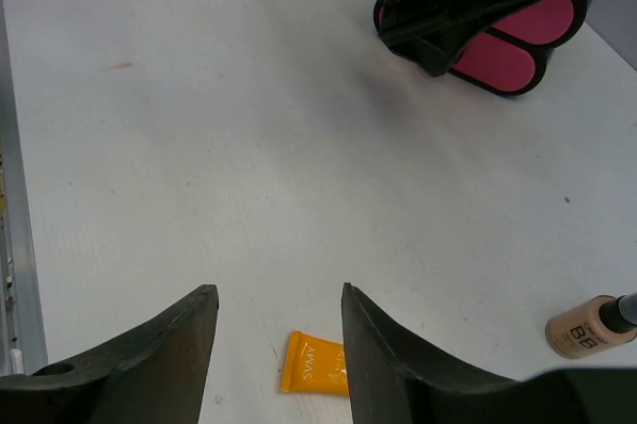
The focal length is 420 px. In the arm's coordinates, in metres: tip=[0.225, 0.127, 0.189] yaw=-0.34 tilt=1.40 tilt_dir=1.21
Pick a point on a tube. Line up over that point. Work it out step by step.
Tube: pixel (315, 367)
Where the gripper would land: (257, 391)
Offset right in the picture ≈ 0.040 m
Offset up in the picture ≈ 0.016 m
Picture right, in the arm's axes = (cos(yaw), sin(yaw)) = (cos(-0.34), sin(-0.34)) = (0.943, -0.333)
Picture up, in the arm's axes = (-sin(yaw), cos(yaw)) = (0.333, 0.943)
Move = offset right * picture right + offset up * picture up = 0.040 * (0.943, -0.333) + 0.016 * (0.333, 0.943) = (0.043, 0.002) m
Goal = tip + move = (0.225, 0.127) + (0.043, 0.002) = (0.268, 0.129) m
Distance to move = sqrt(0.043^2 + 0.002^2) = 0.043 m
Lined up already (within 0.02 m)? 0.043 >= 0.02, so no
